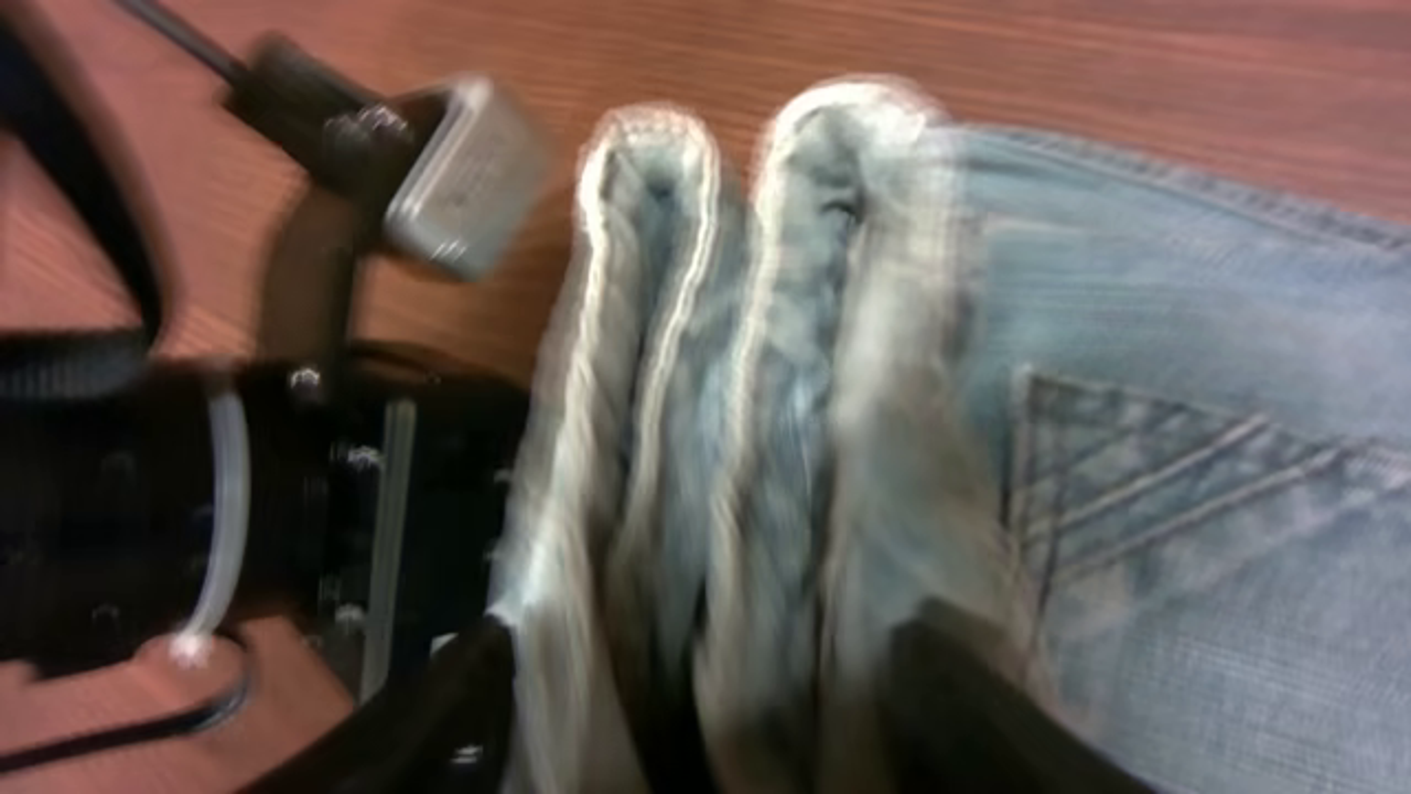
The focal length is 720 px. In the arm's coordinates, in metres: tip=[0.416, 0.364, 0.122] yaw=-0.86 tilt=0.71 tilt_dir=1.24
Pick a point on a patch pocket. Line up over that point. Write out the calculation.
Patch pocket: pixel (1213, 528)
Going straight down, the gripper lands at: (872, 583)
Offset right in the image ≈ 0.086 m
Offset up in the image ≈ 0.017 m
Image right, in the arm's axes = (cos(yaw), sin(yaw)) = (cos(-0.86), sin(-0.86)) = (0.652, -0.758)
Image up, in the arm's axes = (-sin(yaw), cos(yaw)) = (0.758, 0.652)
Move = offset right * image right + offset up * image up = 0.086 * (0.652, -0.758) + 0.017 * (0.758, 0.652) = (0.069, -0.054) m
Goal = tip + move = (0.416, 0.364) + (0.069, -0.054) = (0.485, 0.310) m
Length of the move = sqrt(0.069^2 + (-0.054)^2) = 0.088 m
Lined up before the move (within 0.02 m)? 0.088 >= 0.02, so no
